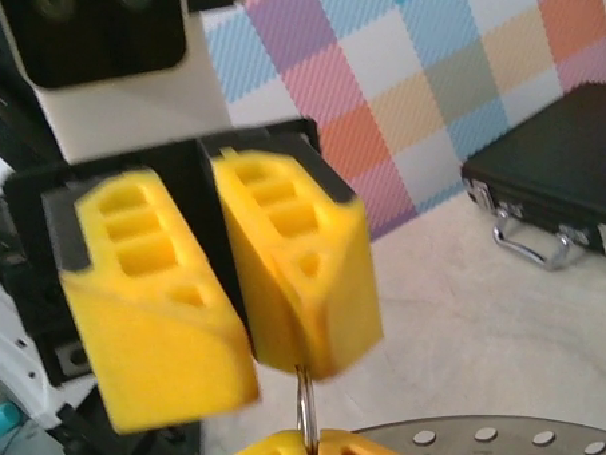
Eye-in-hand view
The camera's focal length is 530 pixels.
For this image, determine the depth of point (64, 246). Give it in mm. 101
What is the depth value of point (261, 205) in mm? 115
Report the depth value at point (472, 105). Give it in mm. 754
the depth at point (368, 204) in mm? 778
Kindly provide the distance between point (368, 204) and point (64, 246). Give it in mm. 693
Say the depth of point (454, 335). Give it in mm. 502
